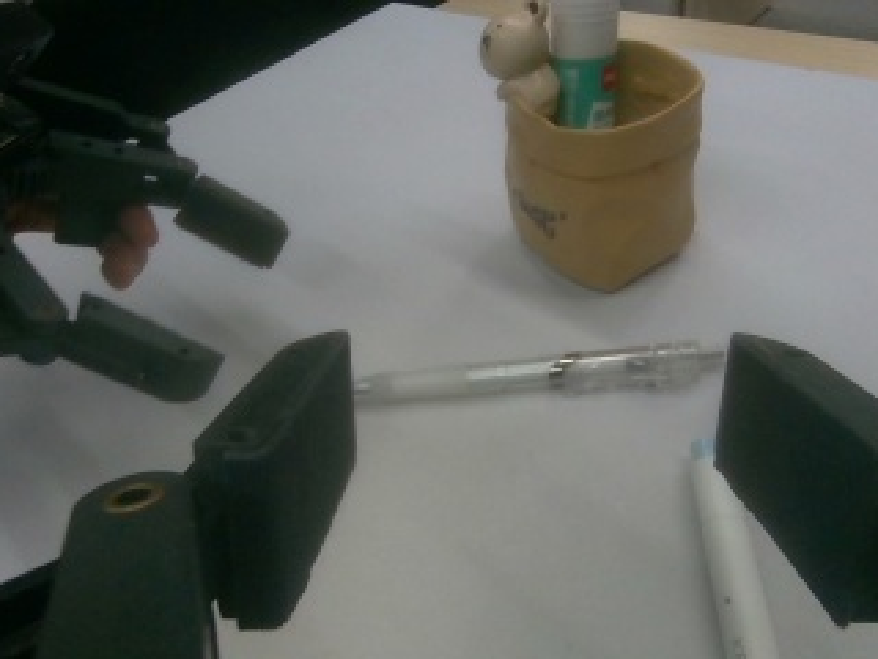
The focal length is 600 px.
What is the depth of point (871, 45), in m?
0.412
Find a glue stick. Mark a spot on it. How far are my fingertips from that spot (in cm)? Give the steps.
Where the fingertips would meet: at (529, 364), depth ≈ 11.2 cm
Glue stick: at (585, 37), depth ≈ 22.4 cm
Forward = object depth - fingertip depth = 22.4 - 11.2 = 11.2 cm
Right of the fingertips ≈ 3.0 cm
Down from the fingertips ≈ -11.7 cm
Straight-line distance = √(forward² + right² + down²) = √(11.2² + 3.0² + (-11.7)²) = 16.5 cm
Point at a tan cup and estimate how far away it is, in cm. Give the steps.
Location: (596, 182)
Edges: (506, 160), (692, 169)
Apparent size = √((692 - 506)² + (169 - 160)²) = 186 px
Physical size ≈ 7.4 cm
Depth = focal length · physical size / apparent size = 600 · 7.4 / 186 = 23.9 cm
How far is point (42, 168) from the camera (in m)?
0.204
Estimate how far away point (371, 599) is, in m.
0.183
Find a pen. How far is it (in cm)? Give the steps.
Location: (739, 597)
Edges: (705, 555), (751, 546)
Apparent size = √((751 - 705)² + (555 - 546)²) = 47 px
Physical size ≈ 1.3 cm
Depth = focal length · physical size / apparent size = 600 · 1.3 / 47 = 16.6 cm
